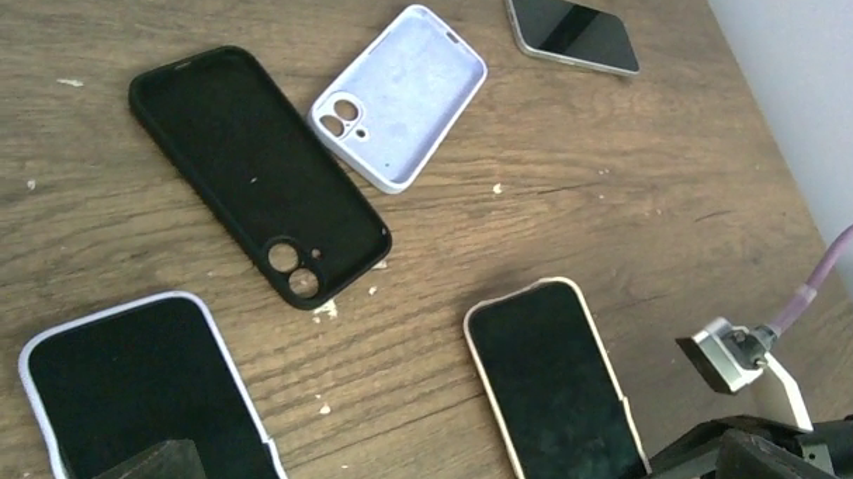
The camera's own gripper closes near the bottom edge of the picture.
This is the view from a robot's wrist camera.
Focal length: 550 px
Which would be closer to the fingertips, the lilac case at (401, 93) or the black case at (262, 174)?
black case
